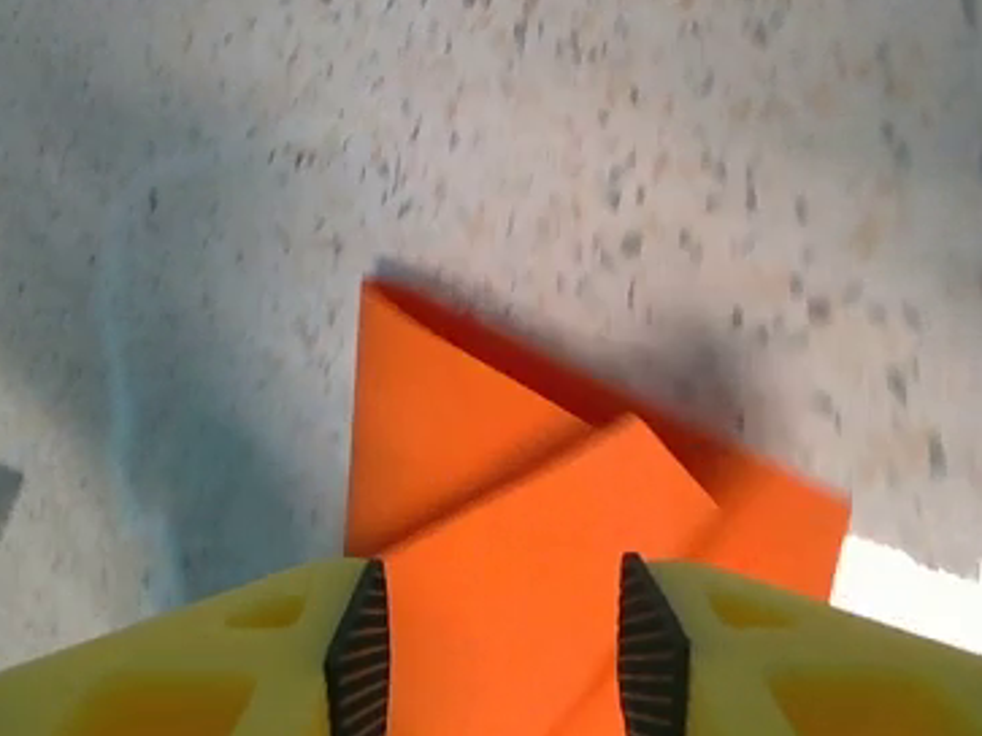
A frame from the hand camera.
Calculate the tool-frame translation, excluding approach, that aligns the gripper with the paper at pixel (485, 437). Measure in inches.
Left: 0.1 inches; down: 1.4 inches.
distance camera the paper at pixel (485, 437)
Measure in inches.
6.7 inches.
